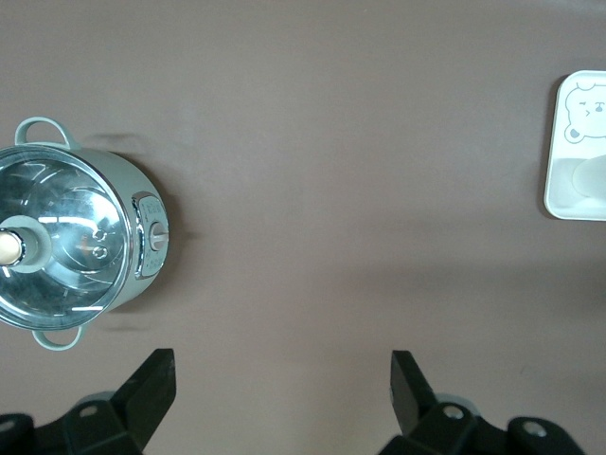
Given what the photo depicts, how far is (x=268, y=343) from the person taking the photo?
617mm

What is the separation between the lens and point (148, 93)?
0.57 m

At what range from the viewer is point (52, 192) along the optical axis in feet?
1.75

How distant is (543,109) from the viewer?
55.9 cm

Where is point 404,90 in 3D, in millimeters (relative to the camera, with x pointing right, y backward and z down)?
(152, -561, -216)

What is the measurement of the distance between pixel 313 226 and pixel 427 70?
29.5cm

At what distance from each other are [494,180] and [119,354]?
0.69 meters

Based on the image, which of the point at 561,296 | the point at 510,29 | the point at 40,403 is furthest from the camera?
the point at 40,403

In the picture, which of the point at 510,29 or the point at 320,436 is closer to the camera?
the point at 510,29

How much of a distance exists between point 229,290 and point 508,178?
1.580ft

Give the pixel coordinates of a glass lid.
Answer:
(66, 238)

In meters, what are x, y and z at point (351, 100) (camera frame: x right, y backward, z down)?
(0.071, -0.565, -0.203)

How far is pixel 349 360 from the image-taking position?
0.62m

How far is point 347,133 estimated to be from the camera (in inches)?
22.50

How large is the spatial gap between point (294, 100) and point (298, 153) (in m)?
0.08

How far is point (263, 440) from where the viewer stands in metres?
0.64

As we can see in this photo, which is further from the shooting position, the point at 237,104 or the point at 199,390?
the point at 199,390

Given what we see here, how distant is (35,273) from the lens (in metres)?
0.51
